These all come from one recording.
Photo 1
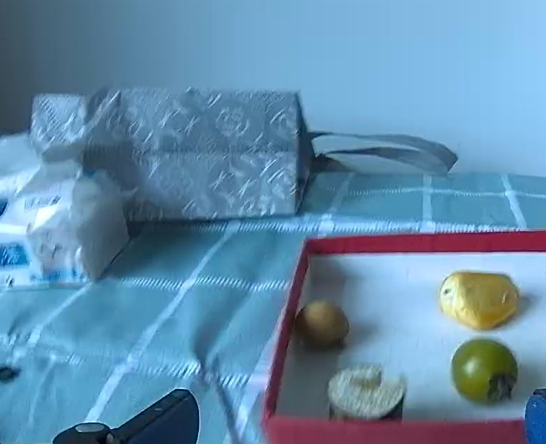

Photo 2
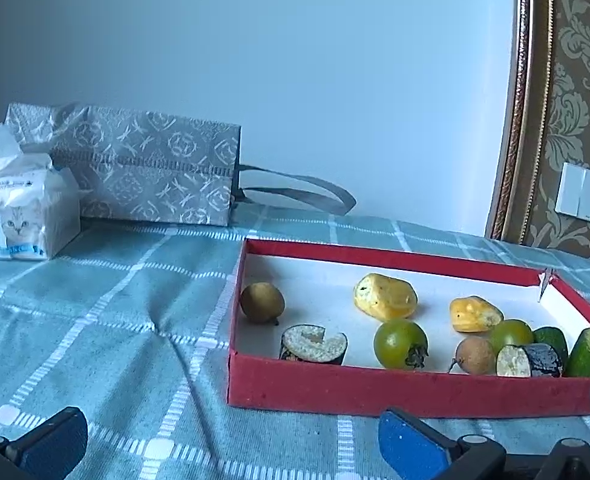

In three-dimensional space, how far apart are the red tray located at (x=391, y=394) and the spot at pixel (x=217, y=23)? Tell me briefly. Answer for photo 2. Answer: Estimated: 696 millimetres.
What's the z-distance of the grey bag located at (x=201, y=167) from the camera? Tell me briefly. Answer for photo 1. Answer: 502 millimetres from the camera.
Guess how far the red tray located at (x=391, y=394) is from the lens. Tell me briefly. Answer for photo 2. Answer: Estimated at 225 millimetres.
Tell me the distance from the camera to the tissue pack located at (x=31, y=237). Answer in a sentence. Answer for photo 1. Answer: The camera is 398 millimetres from the tissue pack located at (x=31, y=237).
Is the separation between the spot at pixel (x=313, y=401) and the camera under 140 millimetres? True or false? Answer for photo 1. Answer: false
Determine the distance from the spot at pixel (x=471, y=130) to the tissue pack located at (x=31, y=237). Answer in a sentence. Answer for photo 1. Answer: I'd say 592 millimetres.
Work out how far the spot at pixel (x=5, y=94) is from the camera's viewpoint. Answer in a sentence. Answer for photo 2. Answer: Its depth is about 743 millimetres.
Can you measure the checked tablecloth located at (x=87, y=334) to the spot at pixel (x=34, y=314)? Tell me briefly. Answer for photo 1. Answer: Straight line: 67 millimetres.
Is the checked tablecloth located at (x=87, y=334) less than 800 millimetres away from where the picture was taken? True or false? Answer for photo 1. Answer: true
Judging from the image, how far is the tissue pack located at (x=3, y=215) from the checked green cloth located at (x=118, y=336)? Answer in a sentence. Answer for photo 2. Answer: I get 188 millimetres.
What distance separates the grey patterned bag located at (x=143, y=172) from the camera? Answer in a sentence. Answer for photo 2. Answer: The grey patterned bag located at (x=143, y=172) sits about 487 millimetres away.
